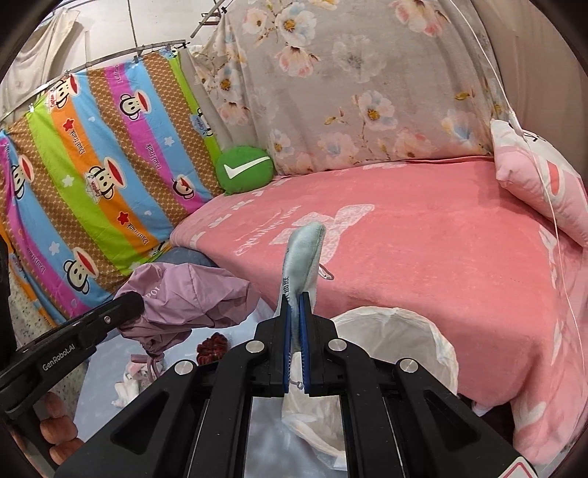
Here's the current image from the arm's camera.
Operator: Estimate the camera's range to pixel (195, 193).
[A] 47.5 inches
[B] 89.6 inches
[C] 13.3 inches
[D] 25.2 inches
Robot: A
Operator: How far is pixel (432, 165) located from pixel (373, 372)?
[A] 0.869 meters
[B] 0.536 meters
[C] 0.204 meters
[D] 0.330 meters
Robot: A
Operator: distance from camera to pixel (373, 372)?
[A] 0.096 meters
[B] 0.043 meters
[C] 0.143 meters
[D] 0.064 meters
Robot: D
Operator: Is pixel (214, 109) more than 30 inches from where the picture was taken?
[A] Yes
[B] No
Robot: A
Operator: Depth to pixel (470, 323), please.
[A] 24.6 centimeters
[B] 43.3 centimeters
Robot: A
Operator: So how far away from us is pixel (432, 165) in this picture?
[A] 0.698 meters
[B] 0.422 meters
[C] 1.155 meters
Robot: A
